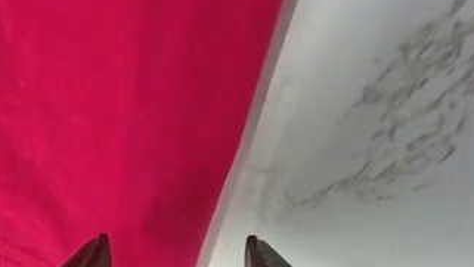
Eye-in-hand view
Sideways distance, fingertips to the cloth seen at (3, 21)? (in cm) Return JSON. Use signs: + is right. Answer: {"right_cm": -4.8}
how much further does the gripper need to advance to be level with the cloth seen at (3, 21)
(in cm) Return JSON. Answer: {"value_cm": 5.6}
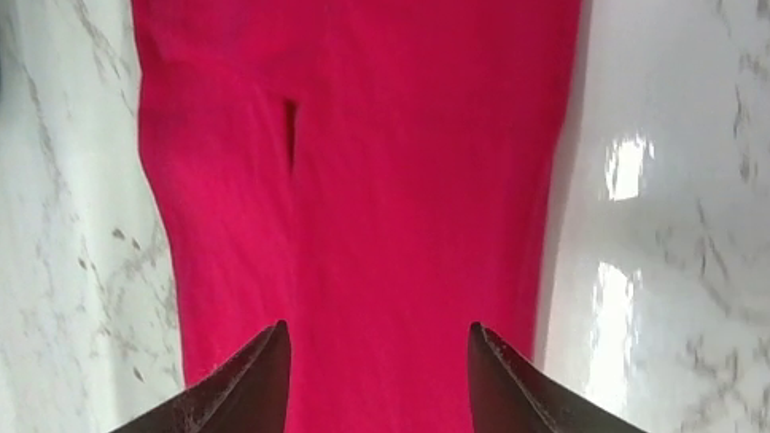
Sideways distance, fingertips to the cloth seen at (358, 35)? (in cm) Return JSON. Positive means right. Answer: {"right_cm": -0.6}
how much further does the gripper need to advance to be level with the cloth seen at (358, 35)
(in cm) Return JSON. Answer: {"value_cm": 11.0}
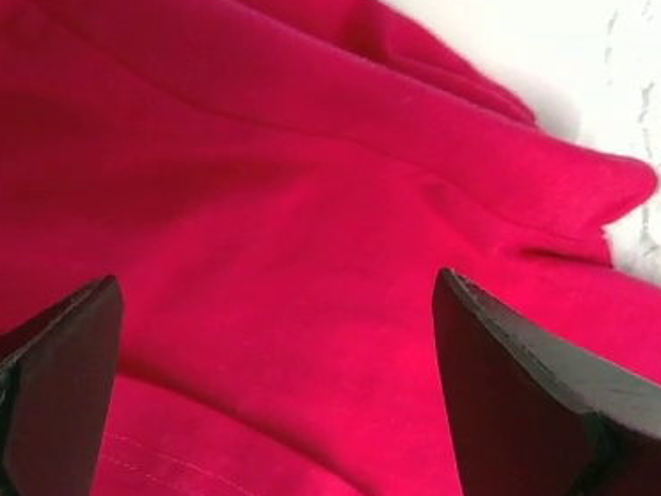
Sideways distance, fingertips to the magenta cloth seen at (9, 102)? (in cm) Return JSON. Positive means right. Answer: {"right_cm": -6.0}
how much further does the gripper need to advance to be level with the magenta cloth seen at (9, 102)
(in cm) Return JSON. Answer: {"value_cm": 3.8}
